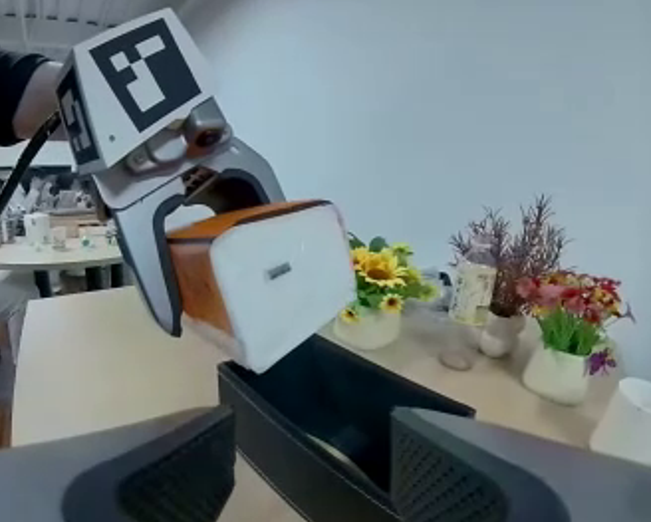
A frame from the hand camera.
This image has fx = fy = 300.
**Question:** Let me check the distance from the pack seen at (268, 268) to the container seen at (338, 445).
Options: 13.6 cm | 24.4 cm
**Answer:** 24.4 cm

**Question:** What distance is the container seen at (338, 445) from the camera at?
Options: 19.2 cm | 29.0 cm | 43.8 cm | 66.2 cm
**Answer:** 29.0 cm

**Question:** what depth is the pack seen at (268, 268) at
Options: 14.7 cm | 8.9 cm | 5.4 cm
**Answer:** 14.7 cm

